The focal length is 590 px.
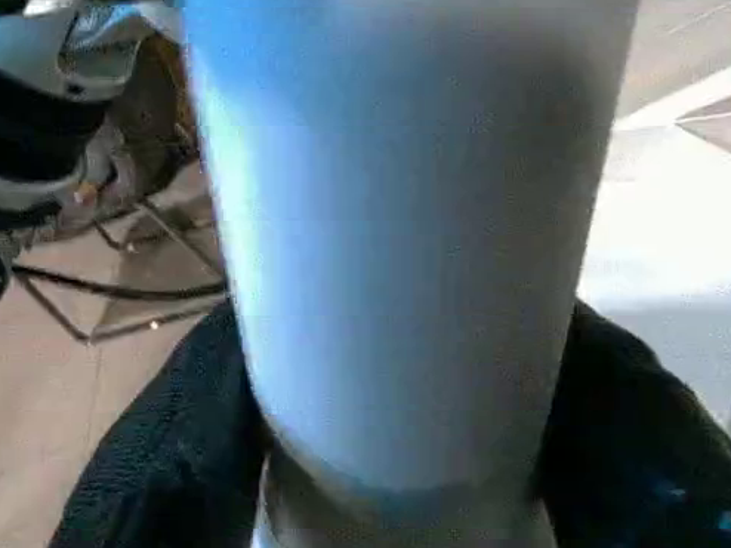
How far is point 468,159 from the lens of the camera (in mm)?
52

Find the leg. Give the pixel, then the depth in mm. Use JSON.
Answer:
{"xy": [398, 193], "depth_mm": 53}

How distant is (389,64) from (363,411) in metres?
0.04

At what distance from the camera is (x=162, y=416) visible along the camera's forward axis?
7.2 cm

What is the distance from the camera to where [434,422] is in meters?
0.07

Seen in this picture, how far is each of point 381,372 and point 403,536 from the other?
0.089ft

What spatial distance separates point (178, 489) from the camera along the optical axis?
6.5cm

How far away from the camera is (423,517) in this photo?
7.4 centimetres

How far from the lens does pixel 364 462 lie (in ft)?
0.23

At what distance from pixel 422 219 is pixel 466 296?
0.01 m

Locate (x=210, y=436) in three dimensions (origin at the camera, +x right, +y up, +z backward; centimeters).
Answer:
(-1.9, -2.0, -7.0)

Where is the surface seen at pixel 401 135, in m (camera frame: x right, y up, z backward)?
(0.003, 0.012, -0.050)

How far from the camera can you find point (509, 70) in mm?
49

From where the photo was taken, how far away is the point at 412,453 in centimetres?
6.9

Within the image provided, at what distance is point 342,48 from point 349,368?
0.107ft
